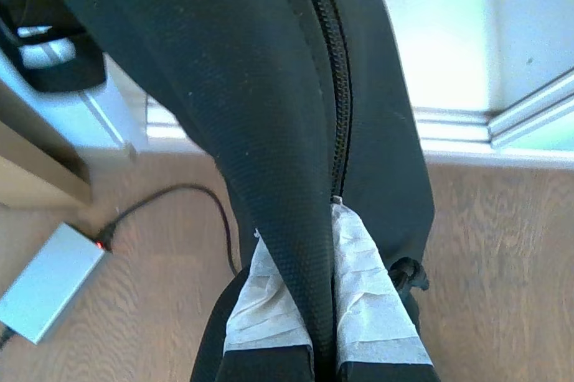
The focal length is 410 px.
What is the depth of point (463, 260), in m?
0.951
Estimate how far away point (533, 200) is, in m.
0.993
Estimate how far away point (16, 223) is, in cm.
83.6
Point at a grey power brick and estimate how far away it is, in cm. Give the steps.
Position in the image: (47, 284)
Edge pixels: (12, 330), (83, 234)
Apparent size = sqrt((83 - 12)^2 + (330 - 234)^2) = 119 px
Physical size ≈ 21.8 cm
Distance = focal length * physical size / apparent size = 410 * 21.8 / 119 = 75.1 cm
